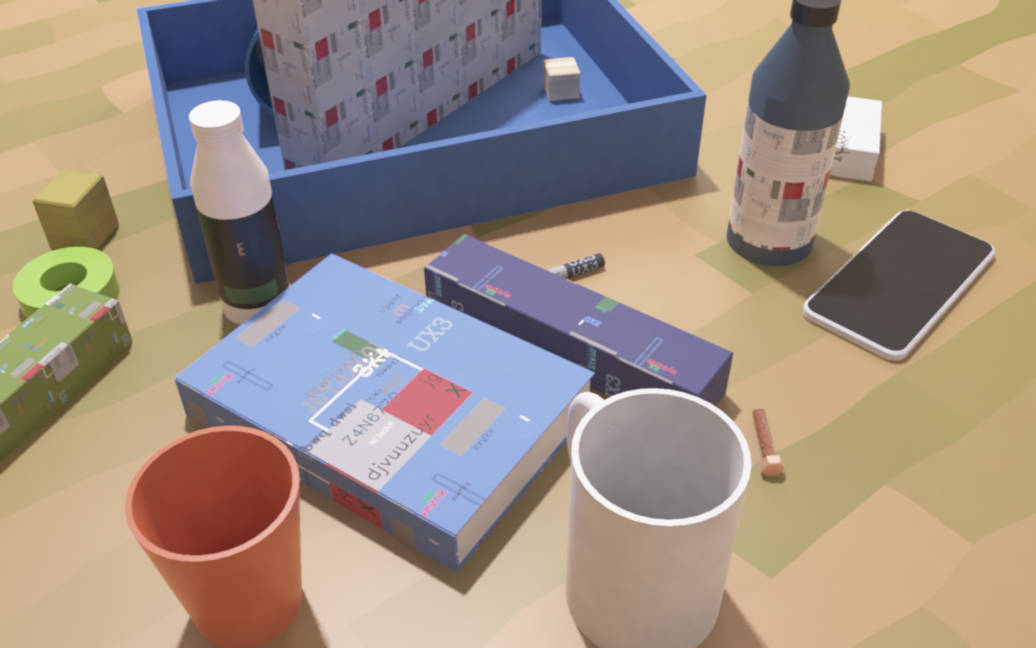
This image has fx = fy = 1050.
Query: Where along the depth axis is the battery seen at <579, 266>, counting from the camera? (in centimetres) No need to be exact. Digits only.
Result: 75
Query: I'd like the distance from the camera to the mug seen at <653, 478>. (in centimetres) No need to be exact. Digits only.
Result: 56
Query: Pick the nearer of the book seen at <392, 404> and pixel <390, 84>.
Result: book seen at <392, 404>
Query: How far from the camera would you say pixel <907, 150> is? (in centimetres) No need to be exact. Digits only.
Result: 88
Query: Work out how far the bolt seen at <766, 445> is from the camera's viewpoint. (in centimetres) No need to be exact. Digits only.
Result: 63
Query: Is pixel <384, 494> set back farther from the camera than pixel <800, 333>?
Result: No.
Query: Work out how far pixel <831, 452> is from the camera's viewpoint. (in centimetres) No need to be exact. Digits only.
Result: 64
